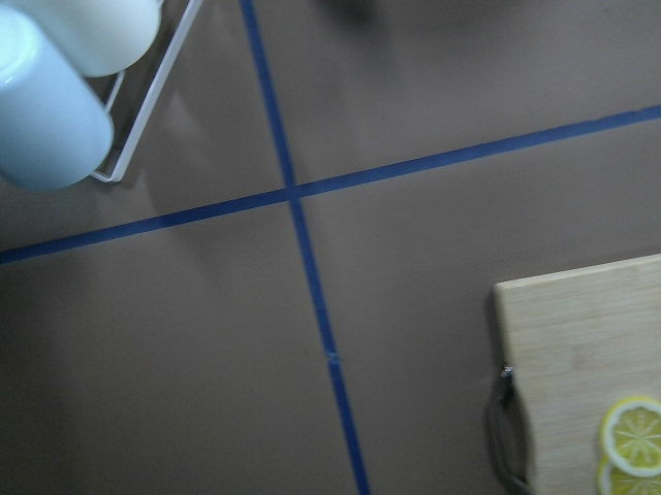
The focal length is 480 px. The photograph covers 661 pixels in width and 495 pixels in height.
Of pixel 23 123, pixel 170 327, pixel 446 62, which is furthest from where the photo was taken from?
pixel 170 327

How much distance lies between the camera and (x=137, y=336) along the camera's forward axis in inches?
15.34

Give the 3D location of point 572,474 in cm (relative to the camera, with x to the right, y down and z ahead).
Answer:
(18.6, 17.4, 36.9)

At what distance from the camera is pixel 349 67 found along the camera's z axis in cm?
36.2

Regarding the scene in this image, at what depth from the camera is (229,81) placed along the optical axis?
1.204 ft

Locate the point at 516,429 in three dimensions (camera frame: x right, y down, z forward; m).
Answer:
(0.148, 0.143, 0.381)

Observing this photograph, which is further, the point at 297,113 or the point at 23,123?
the point at 297,113

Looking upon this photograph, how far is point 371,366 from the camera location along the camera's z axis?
0.383 m

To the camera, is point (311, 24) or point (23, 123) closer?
point (23, 123)

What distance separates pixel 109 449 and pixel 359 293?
0.810 feet

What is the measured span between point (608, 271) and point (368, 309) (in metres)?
0.181

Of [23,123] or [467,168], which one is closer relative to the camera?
[23,123]

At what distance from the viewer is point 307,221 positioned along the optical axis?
1.228 ft

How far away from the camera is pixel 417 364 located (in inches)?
15.00

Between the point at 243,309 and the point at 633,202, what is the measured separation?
12.23 inches

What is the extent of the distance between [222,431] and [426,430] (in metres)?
0.165

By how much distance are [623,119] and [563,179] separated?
0.062 metres

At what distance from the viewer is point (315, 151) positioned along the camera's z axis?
1.210ft

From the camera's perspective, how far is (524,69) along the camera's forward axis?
1.168 ft

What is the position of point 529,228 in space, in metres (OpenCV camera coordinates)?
(0.151, -0.017, 0.367)

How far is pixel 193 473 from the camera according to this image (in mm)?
399

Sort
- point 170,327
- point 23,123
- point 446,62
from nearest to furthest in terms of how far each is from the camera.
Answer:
point 23,123
point 446,62
point 170,327

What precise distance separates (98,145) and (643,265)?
38.4 cm
